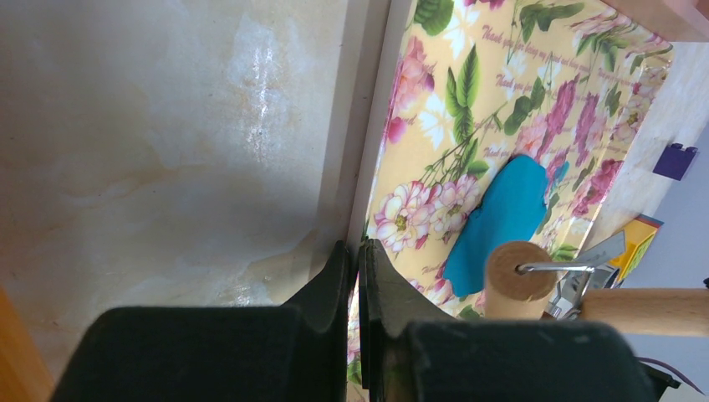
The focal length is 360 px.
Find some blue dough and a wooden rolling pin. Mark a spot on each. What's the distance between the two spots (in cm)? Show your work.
Blue dough: at (506, 219), depth ≈ 22.7 cm
Wooden rolling pin: at (653, 311), depth ≈ 17.6 cm
Gap across the image ≈ 6.8 cm
Depth gap = 22.7 - 17.6 = 5.1 cm
Distance = √(gap across the image² + depth gap²) = √(6.8² + 5.1²) = 8.5 cm
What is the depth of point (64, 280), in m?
0.091
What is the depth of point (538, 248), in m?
0.175
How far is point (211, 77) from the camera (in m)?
0.093
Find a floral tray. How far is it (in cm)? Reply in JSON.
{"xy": [530, 77], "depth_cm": 18.2}
